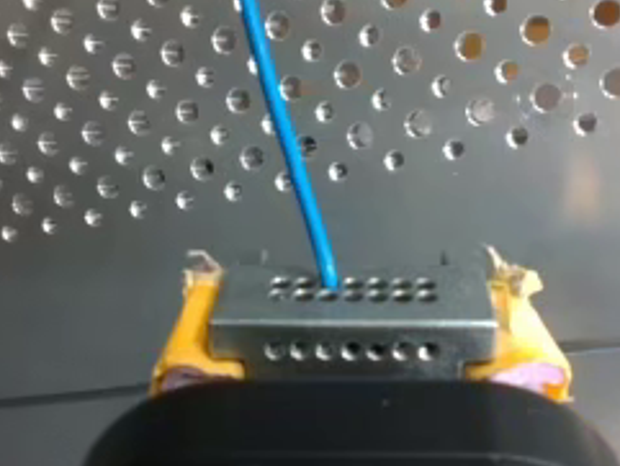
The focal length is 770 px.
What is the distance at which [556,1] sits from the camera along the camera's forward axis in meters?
0.244

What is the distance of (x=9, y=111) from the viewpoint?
0.326m

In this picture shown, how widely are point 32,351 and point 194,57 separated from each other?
150mm

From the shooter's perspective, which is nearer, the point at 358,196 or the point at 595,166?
the point at 595,166

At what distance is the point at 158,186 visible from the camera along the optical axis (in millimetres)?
309

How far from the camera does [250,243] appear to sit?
0.977 feet

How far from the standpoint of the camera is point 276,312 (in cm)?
11.4

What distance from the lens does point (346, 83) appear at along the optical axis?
0.902 ft

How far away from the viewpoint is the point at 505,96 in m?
0.255

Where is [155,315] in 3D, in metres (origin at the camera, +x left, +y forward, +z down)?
(0.063, 0.319, 0.034)

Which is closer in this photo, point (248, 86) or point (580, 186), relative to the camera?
point (580, 186)

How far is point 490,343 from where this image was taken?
0.109 meters

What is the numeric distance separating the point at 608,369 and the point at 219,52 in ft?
0.583

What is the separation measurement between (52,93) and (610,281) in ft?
0.733

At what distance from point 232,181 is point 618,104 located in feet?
0.457

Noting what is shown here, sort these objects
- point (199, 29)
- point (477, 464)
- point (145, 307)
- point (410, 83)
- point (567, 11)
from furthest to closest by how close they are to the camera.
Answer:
point (145, 307) > point (199, 29) > point (410, 83) > point (567, 11) > point (477, 464)

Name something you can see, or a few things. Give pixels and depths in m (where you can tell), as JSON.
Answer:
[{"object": "blue cable", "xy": [276, 104]}, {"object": "grey connector", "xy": [348, 335], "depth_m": 0.111}]

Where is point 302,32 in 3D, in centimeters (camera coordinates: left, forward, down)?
(0.3, 27.6, -7.0)
